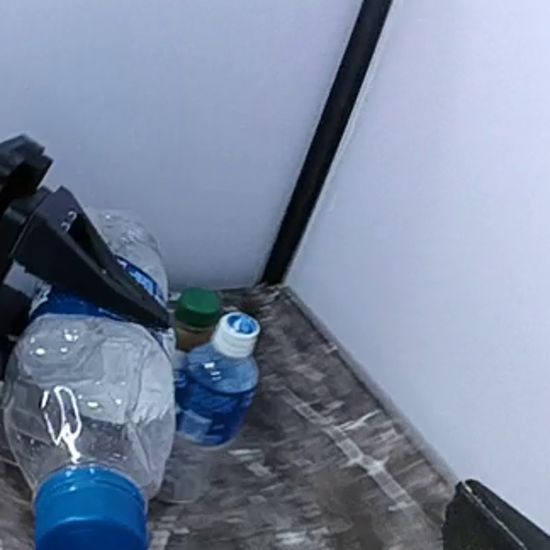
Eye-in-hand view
<question>In pixel coordinates, is x of the blue cap near 89,510 minus x of the white cap near 236,331 negative or positive?</question>
<answer>Negative</answer>
<question>Would a stick that only spans the distance from the camera to the green cap near 199,303 be long enough to touch the blue cap near 89,510 from the camera?</question>
<answer>Yes</answer>
<question>Which would be the incorrect pick if the instruction was 'take the one on the right in this view', the green cap near 199,303 or the blue cap near 89,510?</question>
<answer>The blue cap</answer>
<question>If someone said the short bottle near 218,382 is farther from the camera than the blue cap near 89,510, would they be right or wrong?</question>
<answer>Right</answer>
